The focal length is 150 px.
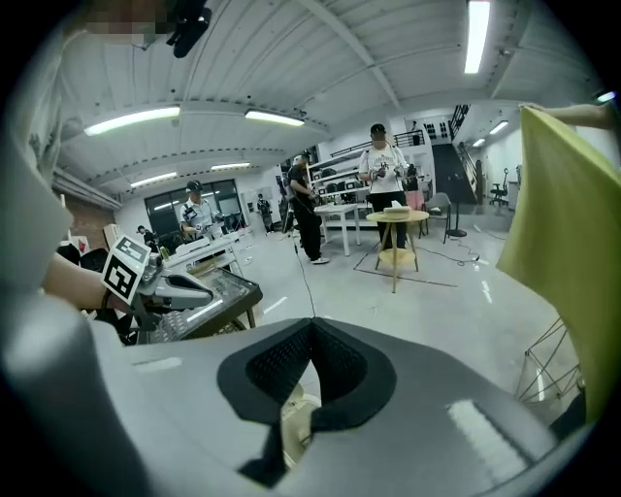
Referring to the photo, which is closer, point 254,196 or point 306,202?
point 306,202

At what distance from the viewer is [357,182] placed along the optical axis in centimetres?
295.9

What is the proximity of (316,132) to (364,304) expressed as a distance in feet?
14.038

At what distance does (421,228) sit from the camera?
7.449ft

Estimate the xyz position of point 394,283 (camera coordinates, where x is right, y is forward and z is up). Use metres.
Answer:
(0.781, 1.265, -0.353)

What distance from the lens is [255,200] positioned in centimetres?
517.9

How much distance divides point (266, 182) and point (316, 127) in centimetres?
303.8

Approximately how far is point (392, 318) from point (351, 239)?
2.109 m

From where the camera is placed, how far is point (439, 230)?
2.351 meters

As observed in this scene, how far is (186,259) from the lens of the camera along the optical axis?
1039 millimetres

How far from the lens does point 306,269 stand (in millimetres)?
2160

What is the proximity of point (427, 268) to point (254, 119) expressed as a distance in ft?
12.595

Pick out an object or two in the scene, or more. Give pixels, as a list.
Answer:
- bin (294, 419)

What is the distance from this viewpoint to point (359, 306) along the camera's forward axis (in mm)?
1234

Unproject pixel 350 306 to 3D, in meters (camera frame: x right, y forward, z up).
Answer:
(0.352, 1.264, -0.544)

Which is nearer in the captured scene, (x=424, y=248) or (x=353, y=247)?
(x=424, y=248)

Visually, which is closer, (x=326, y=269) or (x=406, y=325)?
(x=406, y=325)

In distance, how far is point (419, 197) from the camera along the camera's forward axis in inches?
95.41
